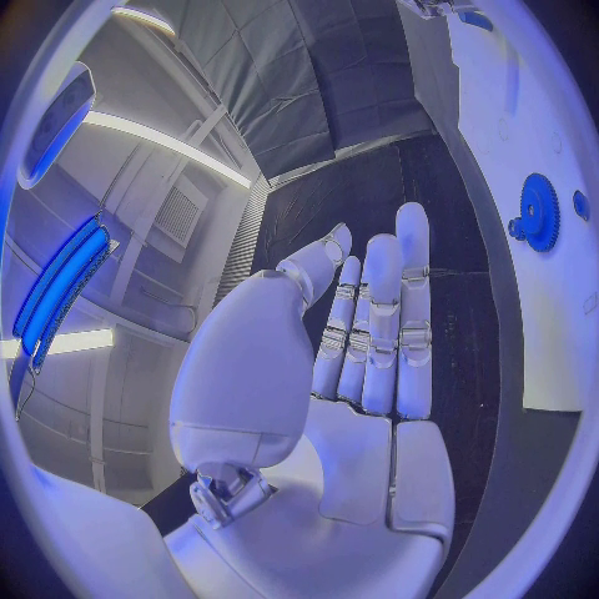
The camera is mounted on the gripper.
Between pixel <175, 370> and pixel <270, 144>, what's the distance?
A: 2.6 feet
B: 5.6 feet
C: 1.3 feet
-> B
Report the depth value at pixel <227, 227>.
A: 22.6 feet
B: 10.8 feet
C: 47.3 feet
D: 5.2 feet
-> D
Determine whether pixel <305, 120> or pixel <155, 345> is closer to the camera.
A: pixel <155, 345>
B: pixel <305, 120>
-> B
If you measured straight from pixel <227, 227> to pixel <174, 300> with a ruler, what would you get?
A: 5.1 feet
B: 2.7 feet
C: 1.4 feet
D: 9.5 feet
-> B
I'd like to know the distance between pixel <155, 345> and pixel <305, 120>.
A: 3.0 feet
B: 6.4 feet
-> B
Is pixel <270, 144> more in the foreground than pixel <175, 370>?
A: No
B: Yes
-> B
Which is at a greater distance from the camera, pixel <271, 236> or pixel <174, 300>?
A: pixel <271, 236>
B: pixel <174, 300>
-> B
